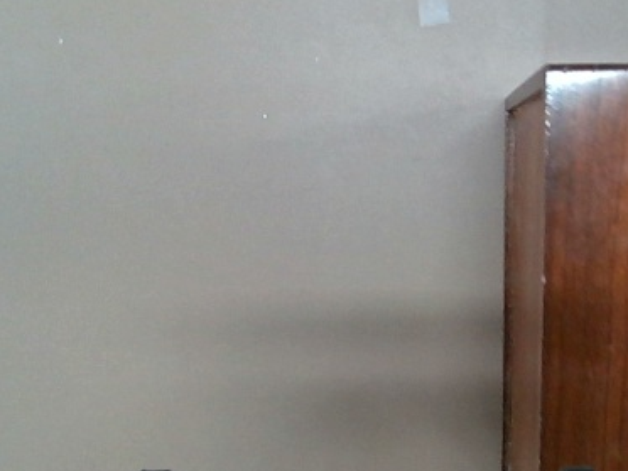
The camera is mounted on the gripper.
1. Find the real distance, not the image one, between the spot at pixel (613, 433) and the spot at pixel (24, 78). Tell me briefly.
Roughly 543 mm.
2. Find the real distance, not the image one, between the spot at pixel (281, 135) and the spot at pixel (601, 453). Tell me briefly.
Roughly 357 mm.
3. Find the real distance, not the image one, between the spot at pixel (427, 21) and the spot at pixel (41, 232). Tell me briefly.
Roughly 384 mm.
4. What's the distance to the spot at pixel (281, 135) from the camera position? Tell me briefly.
567 mm, roughly.
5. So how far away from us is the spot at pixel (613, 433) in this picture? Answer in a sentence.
It's 340 mm away.
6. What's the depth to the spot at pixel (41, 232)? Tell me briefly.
616 mm from the camera.
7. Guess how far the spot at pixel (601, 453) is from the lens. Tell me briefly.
343 mm or so.
